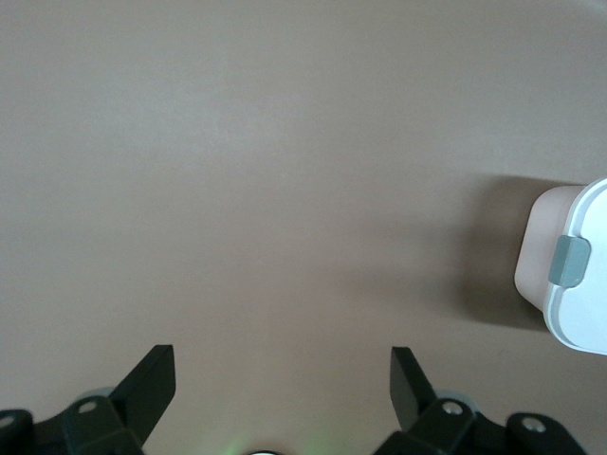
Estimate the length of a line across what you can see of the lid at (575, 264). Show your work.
Physical span: about 19.8 cm
Edge pixels: (575, 200), (575, 348)
Apparent span = 348 - 200 = 148 px
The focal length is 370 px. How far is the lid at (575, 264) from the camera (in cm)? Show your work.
Depth = focal length * physical span / apparent span = 370 * 19.8 / 148 = 49.5 cm
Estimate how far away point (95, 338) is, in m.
0.669
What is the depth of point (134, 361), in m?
0.673
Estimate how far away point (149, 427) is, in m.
0.128
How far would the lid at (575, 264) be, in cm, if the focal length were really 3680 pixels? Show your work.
Depth = focal length * physical span / apparent span = 3680 * 19.8 / 148 = 492.3 cm
